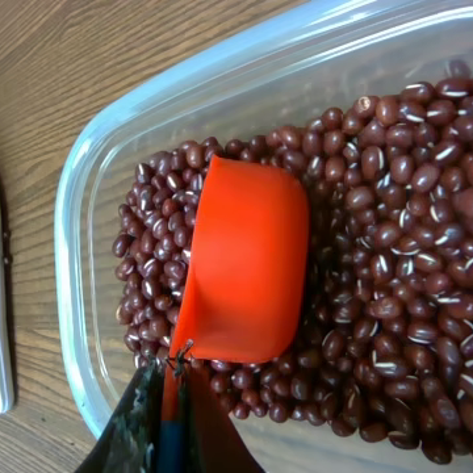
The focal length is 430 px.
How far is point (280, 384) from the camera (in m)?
0.129
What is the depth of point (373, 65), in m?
0.103
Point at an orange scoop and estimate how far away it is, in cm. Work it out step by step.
Position in the image: (242, 297)
Endpoints: (229, 361), (266, 167)
Size in the image = √((266 - 229)² + (361 - 167)²) = 197 px
True size ≈ 5.4 cm
Distance = focal length × true size / size in the image = 430 × 5.4 / 197 = 11.8 cm
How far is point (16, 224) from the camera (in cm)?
32.2
